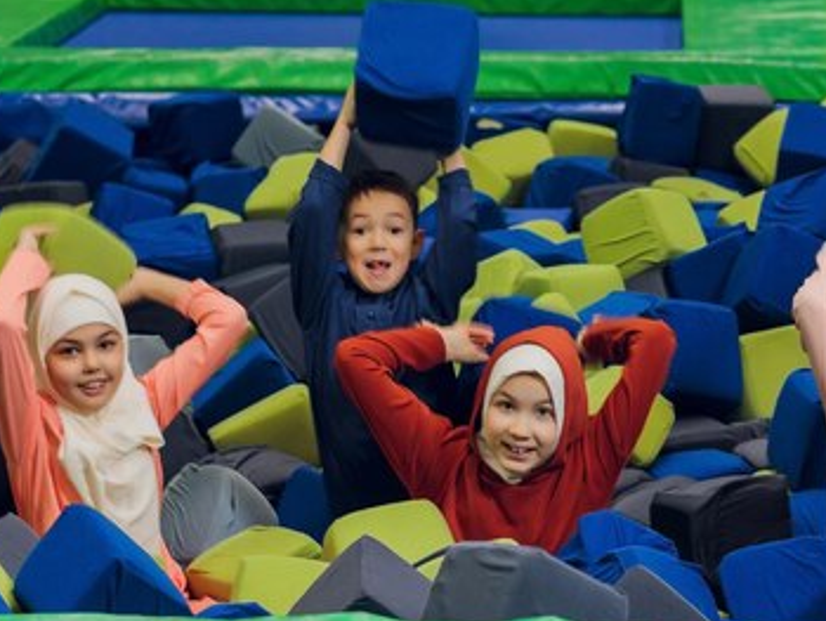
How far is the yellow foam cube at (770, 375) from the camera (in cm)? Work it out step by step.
Edge pixels: (768, 329), (768, 418)
True size ~ 15.9 cm
Size in the image = 418 - 329 = 89 px
Focal length ~ 3440 px
Distance from the camera = focal length * true size / size in the image = 3440 * 15.9 / 89 = 614.6 cm
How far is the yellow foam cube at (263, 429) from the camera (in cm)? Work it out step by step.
Edge pixels: (207, 431), (315, 431)
True size ~ 18.7 cm
Size in the image = 315 - 207 = 108 px
Distance from the camera = focal length * true size / size in the image = 3440 * 18.7 / 108 = 595.6 cm
